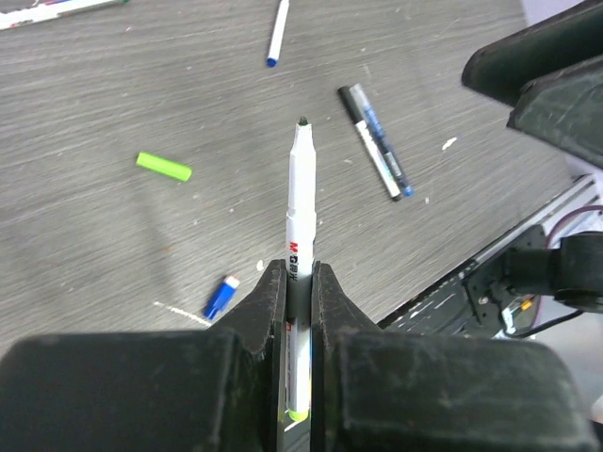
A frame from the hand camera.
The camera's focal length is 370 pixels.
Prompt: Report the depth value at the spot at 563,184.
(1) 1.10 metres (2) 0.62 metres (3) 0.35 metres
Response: (2) 0.62 metres

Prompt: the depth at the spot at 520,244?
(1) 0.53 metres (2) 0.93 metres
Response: (1) 0.53 metres

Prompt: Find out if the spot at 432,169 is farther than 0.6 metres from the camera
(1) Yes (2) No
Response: (2) No

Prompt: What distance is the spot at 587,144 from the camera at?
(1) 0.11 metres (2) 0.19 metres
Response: (1) 0.11 metres

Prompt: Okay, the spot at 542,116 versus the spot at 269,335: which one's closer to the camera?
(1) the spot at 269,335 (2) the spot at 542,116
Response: (1) the spot at 269,335

